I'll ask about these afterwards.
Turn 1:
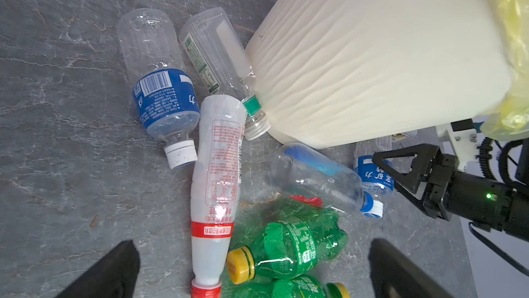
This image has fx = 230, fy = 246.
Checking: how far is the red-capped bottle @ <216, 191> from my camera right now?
24.1 cm

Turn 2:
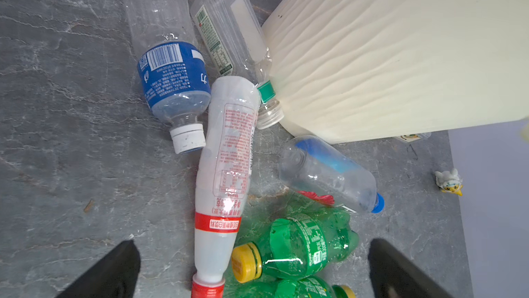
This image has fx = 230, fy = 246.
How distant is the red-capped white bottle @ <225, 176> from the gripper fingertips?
12.7 cm

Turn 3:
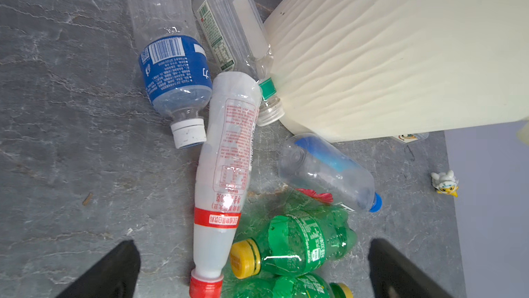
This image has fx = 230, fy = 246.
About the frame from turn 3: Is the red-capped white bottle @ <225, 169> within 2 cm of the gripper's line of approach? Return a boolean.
false

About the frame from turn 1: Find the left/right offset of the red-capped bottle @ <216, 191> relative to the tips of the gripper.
left: 3.1 cm

